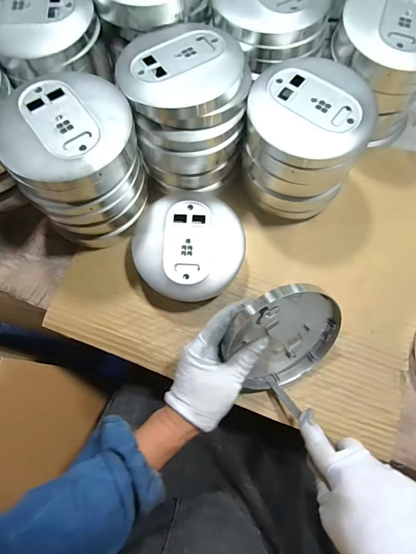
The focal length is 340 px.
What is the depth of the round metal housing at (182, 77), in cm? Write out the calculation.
Endpoints: (115, 76), (250, 76)
Real span: about 15.0 cm
Span in pixels = 250 - 115 = 135 px
Distance = focal length * real span / span in pixels = 340 * 15.0 / 135 = 37.8 cm
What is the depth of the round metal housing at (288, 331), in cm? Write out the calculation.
Endpoints: (243, 386), (341, 313)
Real span: about 13.6 cm
Span in pixels = sqrt((341 - 243)^2 + (386 - 313)^2) = 122 px
Distance = focal length * real span / span in pixels = 340 * 13.6 / 122 = 37.9 cm
